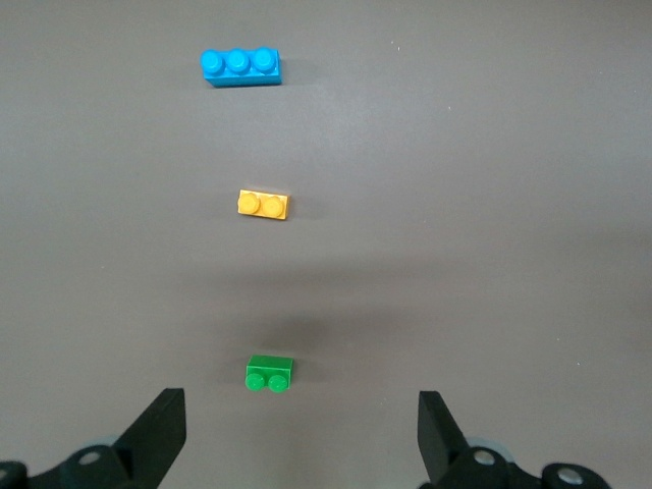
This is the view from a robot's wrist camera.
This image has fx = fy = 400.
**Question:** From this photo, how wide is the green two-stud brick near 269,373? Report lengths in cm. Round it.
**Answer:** 4 cm

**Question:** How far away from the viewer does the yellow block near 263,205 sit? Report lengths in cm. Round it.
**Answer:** The yellow block near 263,205 sits about 52 cm away.

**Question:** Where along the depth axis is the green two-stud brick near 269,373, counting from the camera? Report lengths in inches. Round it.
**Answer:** It's about 22 in away.

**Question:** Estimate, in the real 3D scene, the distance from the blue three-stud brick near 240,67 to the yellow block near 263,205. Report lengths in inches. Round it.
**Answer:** 7 in

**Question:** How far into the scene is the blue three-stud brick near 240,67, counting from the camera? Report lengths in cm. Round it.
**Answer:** Around 48 cm.

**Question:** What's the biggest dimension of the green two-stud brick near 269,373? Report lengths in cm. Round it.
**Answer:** It's 7 cm long.

